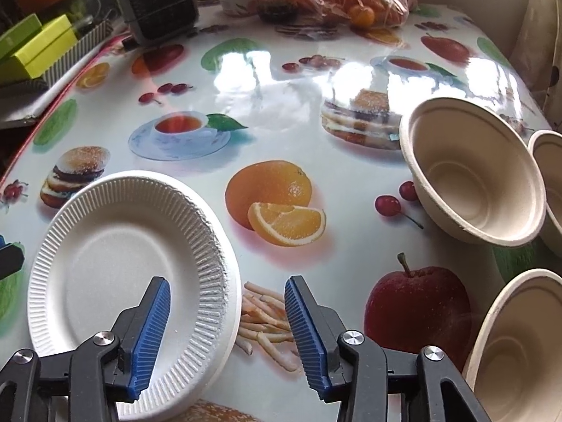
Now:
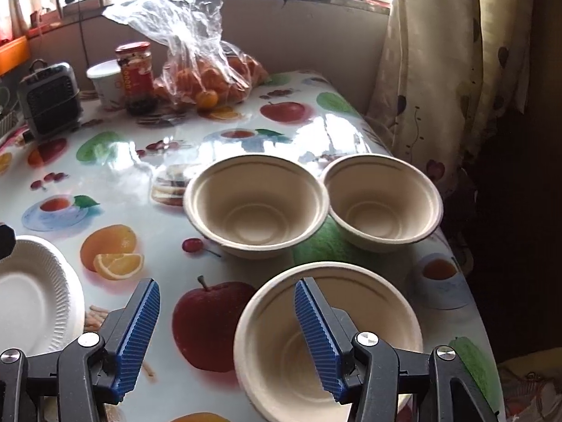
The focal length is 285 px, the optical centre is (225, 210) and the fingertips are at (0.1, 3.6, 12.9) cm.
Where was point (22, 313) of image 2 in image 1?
[133, 281]
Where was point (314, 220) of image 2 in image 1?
[533, 208]
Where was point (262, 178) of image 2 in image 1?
[469, 133]
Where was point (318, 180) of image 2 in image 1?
[530, 156]
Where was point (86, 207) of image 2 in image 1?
[227, 130]
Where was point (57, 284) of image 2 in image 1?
[196, 243]
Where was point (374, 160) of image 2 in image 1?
out of view
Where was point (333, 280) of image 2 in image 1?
[546, 293]
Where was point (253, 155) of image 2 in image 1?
[463, 101]
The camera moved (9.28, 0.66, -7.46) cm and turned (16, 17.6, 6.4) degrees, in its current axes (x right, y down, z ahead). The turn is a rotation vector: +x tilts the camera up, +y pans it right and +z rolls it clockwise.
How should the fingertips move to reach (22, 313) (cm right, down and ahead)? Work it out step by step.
In image 1: (133, 281)
Lens distortion: too large to triangulate
Estimated depth ≈ 21.0 cm
Right of the camera ≈ -19.5 cm
Down from the camera ≈ 10.0 cm
Offset = (right, down, depth) − fingertips = (-19.5, 10.0, 21.0) − (0.1, 3.6, 12.9) = (-19.6, 6.4, 8.1) cm
Between the fingers? no
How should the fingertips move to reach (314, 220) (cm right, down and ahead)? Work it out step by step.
In image 1: (533, 208)
Lens distortion: too large to triangulate
Estimated depth ≈ 23.4 cm
Right of the camera ≈ 7.6 cm
Down from the camera ≈ 0.9 cm
Offset = (right, down, depth) − fingertips = (7.6, 0.9, 23.4) − (0.1, 3.6, 12.9) = (7.5, -2.7, 10.5) cm
Between the fingers? no
